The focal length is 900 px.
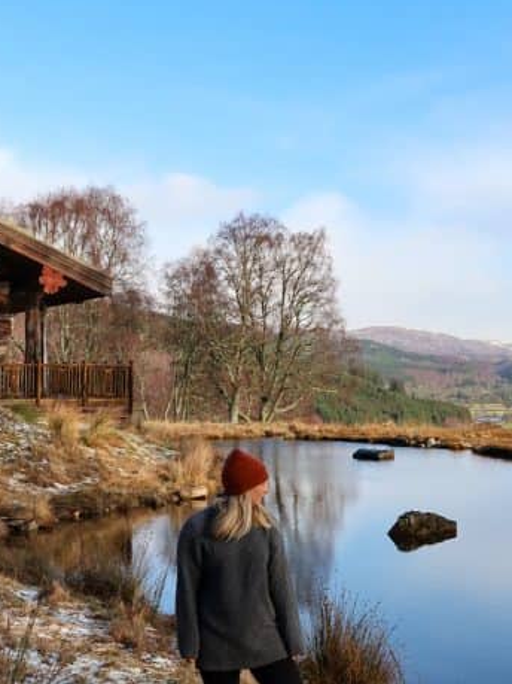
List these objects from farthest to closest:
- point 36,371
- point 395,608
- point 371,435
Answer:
point 371,435, point 36,371, point 395,608

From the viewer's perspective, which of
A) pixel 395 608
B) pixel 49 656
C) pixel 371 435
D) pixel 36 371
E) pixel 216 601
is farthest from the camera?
pixel 371 435

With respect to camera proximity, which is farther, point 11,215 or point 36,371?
point 11,215

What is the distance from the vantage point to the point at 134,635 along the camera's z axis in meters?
7.79

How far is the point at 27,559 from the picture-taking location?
39.6ft

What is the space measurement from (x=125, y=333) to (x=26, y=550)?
31.3 m

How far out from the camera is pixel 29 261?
2243 cm

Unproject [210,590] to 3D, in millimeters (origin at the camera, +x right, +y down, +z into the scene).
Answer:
(-226, 1231, 4332)

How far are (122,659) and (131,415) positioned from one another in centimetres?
1828

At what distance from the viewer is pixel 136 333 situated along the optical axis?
4404 centimetres

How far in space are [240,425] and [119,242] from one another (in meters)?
10.7

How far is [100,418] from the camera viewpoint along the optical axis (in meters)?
23.0

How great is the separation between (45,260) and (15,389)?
343 cm

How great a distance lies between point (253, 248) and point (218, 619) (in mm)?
40650

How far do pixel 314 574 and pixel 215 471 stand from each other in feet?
31.5

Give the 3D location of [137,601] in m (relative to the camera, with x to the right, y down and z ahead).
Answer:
(-1.26, 2.75, 9.31)

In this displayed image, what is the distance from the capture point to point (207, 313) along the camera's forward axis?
4497 centimetres

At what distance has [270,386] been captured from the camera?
4619cm

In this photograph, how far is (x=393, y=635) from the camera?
9.30 m

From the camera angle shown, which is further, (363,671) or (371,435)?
(371,435)

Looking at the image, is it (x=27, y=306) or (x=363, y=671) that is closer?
(x=363, y=671)

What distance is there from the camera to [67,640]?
24.4 feet

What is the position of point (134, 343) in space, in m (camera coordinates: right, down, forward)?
(-5.92, 0.17, 44.24)
